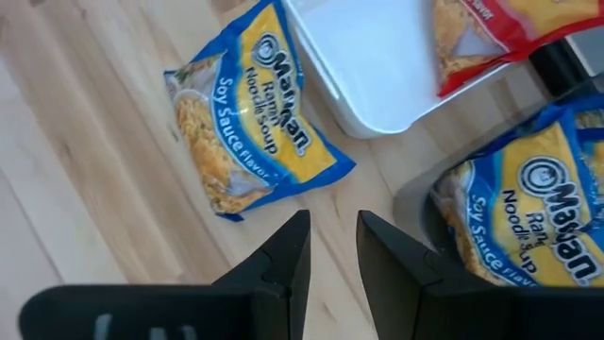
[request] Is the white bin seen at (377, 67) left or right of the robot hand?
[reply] Right
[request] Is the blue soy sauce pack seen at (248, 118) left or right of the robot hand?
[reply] Left
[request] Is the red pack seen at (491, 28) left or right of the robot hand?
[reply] Right
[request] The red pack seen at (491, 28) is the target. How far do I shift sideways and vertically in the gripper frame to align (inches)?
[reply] Right 5 in / up 3 in
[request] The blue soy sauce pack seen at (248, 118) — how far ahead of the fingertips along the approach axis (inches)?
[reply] 5 in
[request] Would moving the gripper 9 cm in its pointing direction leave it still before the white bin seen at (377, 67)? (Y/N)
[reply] Y
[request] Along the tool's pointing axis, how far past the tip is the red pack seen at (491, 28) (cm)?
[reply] 14 cm
